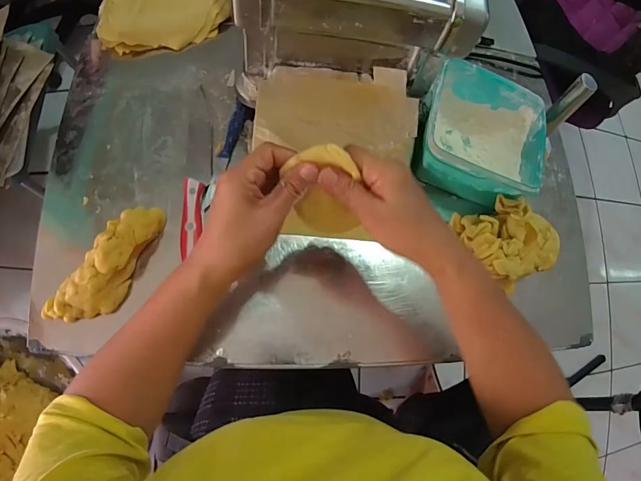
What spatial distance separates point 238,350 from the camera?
0.413 m

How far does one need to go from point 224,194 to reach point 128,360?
0.493 ft

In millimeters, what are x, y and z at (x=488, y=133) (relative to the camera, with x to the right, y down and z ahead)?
(220, -137, 503)

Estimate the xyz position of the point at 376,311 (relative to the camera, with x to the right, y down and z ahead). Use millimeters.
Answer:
(60, 76, 443)

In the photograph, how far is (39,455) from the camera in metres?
0.217

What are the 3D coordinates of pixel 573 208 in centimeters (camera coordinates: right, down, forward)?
(35.5, -4.4, 50.8)

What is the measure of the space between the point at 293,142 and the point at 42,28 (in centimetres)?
76.5

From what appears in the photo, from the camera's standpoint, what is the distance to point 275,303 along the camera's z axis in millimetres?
436

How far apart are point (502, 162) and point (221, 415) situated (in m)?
0.476

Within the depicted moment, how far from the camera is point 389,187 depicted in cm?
30.8

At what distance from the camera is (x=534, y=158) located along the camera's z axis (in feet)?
1.412

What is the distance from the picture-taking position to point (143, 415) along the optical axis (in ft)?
1.005

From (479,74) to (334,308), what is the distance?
0.322 m

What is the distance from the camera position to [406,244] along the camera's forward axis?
30.8 cm

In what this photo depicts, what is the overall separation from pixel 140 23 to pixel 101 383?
17.65 inches

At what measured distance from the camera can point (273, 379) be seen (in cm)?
49.1

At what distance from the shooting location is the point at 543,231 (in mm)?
479
